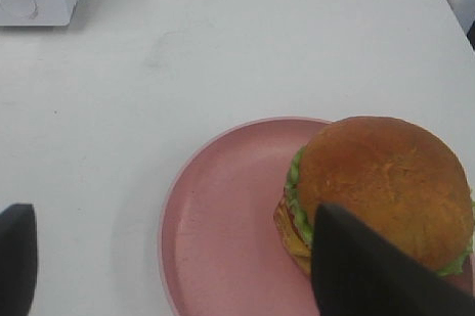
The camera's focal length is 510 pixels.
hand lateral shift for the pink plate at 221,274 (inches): right by 1.4
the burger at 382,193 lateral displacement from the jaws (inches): right by 4.6
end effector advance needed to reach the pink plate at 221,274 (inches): 7.4
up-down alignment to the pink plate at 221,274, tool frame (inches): down by 6.5
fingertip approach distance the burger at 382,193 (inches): 5.7
